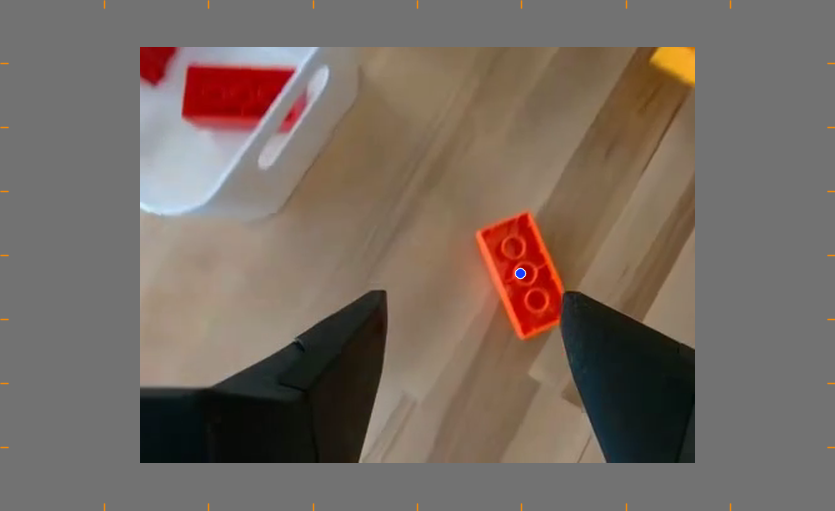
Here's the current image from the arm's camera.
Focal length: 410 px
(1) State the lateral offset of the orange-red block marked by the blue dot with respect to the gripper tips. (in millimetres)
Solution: right: 32 millimetres
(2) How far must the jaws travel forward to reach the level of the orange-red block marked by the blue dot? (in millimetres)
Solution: 110 millimetres
